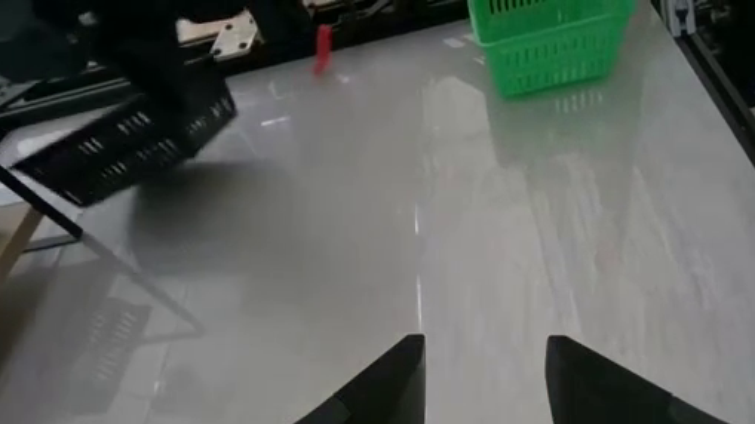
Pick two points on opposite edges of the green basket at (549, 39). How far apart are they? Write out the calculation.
Physical size ~ 9.9 cm
Opposite edges: (484, 48), (617, 48)
Apparent size = 617 - 484 = 133 px
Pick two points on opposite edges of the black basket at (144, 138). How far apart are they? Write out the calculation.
Physical size ~ 15.9 cm
Opposite edges: (46, 186), (229, 94)
Apparent size = sqrt((229 - 46)**2 + (186 - 94)**2) = 205 px
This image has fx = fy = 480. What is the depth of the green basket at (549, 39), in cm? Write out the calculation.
Distance = focal length * physical size / apparent size = 480 * 9.9 / 133 = 35.7 cm
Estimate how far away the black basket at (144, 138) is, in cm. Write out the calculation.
Distance = focal length * physical size / apparent size = 480 * 15.9 / 205 = 37.2 cm
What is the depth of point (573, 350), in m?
0.096
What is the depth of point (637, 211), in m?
0.300
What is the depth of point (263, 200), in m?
0.387
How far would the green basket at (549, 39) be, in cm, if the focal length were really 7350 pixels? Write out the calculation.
Distance = focal length * physical size / apparent size = 7350 * 9.9 / 133 = 547.1 cm
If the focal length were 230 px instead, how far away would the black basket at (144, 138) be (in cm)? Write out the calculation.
Distance = focal length * physical size / apparent size = 230 * 15.9 / 205 = 17.8 cm
